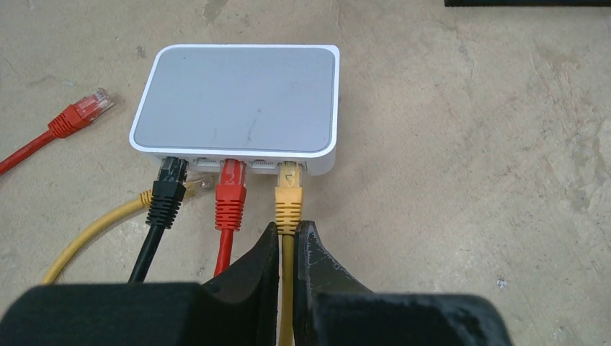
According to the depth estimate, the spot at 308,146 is 0.14 meters from the camera.
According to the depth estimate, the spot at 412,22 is 0.23 meters from the camera.
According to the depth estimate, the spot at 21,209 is 0.19 meters from the camera.
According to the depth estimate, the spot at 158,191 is 0.14 meters from the camera.
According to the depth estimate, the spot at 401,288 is 0.19 meters from the camera.
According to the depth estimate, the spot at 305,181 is 0.20 meters from the camera.
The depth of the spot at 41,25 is 0.22 meters.
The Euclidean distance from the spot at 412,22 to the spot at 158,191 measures 0.21 meters.
